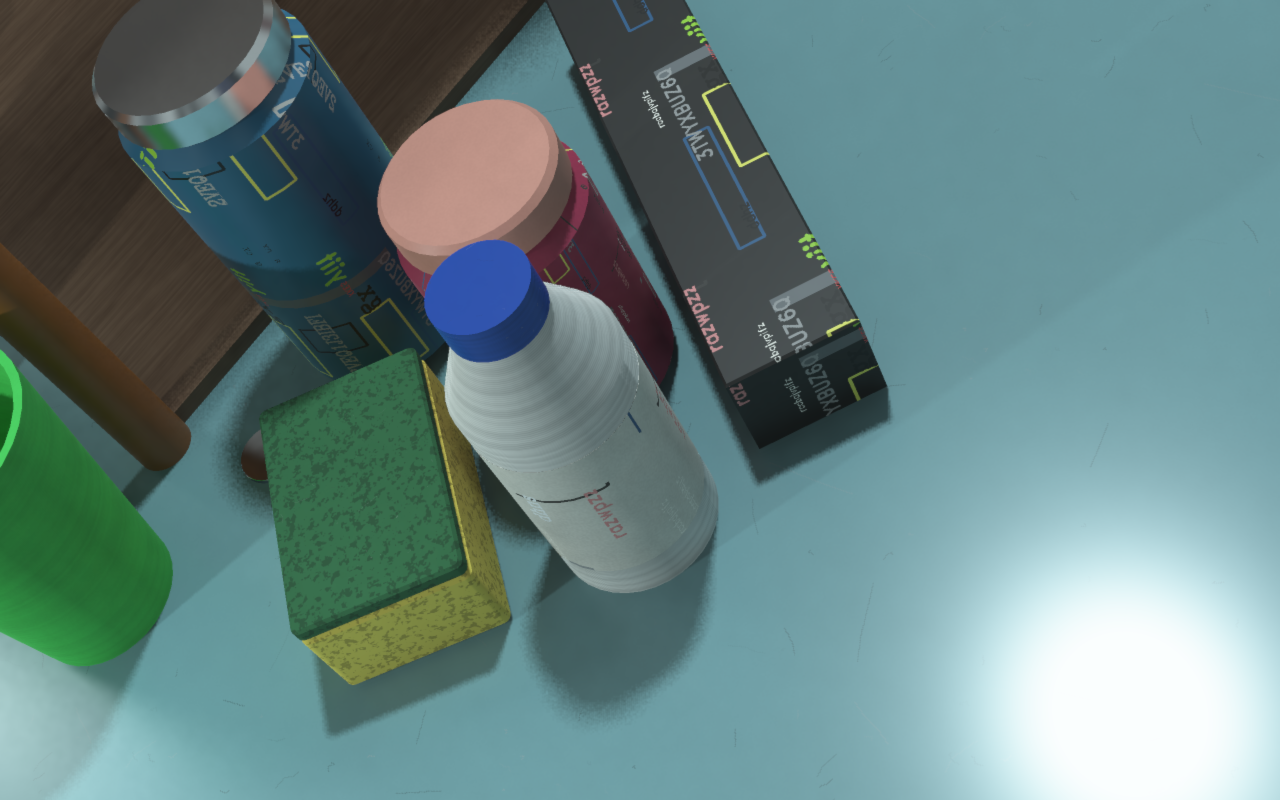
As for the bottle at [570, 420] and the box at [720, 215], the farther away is the box.
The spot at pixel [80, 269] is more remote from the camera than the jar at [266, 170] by 16.7cm.
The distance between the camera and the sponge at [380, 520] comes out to 55.4cm.
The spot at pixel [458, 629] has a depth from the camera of 56.1cm.
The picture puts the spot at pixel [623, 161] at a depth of 60.2cm.
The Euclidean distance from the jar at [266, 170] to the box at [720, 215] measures 14.0cm.
